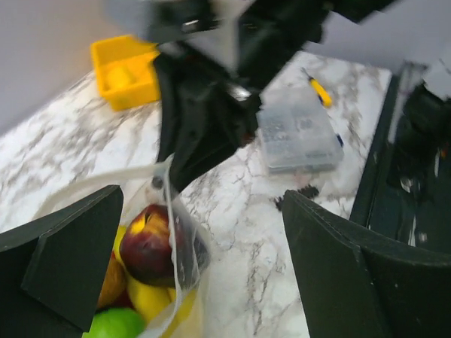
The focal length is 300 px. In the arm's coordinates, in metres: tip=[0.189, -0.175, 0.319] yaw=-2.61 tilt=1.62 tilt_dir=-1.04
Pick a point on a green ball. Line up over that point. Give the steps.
Green ball: pixel (117, 322)
Where the gripper would land: (219, 337)
Gap right in the picture ~ -0.079 m
Gap up in the picture ~ -0.022 m (measured in the arm's xy plane; from this camera angle, the point appears above the landing spot)
Picture right, in the arm's axes = (cos(yaw), sin(yaw)) = (cos(-2.61), sin(-2.61)) = (-0.862, -0.507)
Picture up, in the arm's axes = (-sin(yaw), cos(yaw)) = (0.507, -0.862)
Move = gap right * picture right + gap up * picture up = -0.079 * (-0.862, -0.507) + (-0.022) * (0.507, -0.862) = (0.057, 0.059) m
Goal = tip + move = (0.189, -0.175) + (0.057, 0.059) = (0.246, -0.116) m
Length of the move = sqrt(0.057**2 + 0.059**2) = 0.082 m
Already lined up (within 0.02 m)? 0.082 >= 0.02, so no
